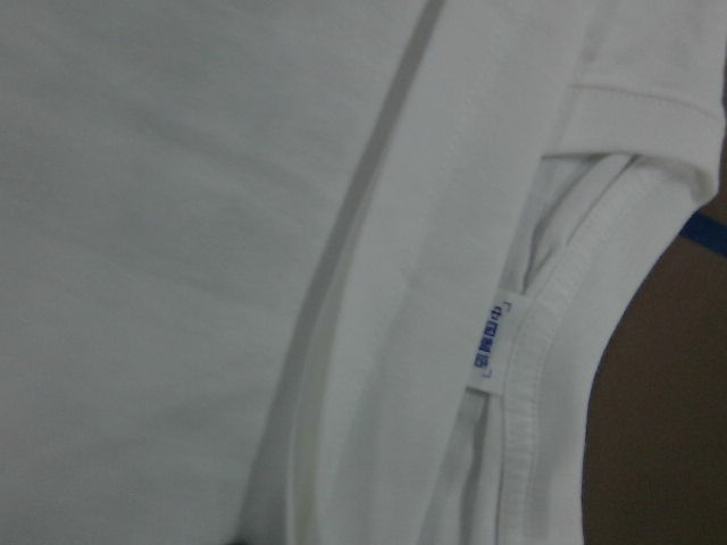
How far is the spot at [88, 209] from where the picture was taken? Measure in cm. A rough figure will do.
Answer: About 12 cm.
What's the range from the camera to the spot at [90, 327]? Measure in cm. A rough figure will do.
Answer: Estimated at 12 cm.
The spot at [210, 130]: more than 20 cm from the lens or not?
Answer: No
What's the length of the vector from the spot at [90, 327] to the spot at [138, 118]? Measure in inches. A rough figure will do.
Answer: It's about 2 in.
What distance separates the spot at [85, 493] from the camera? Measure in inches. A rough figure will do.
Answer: 5 in or so.
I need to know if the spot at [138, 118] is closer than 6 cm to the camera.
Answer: No
